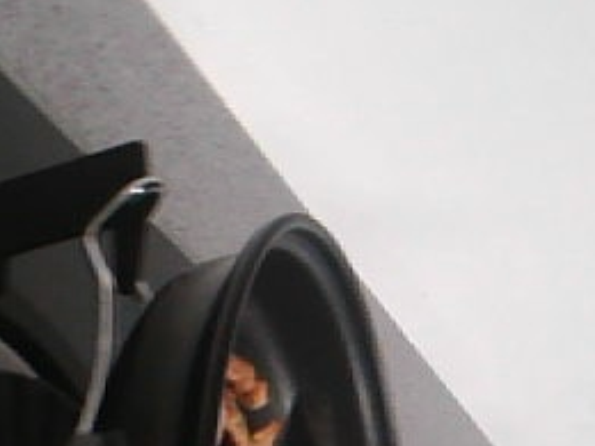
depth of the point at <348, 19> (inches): 18.1
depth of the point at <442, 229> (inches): 23.0
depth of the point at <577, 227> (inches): 23.0
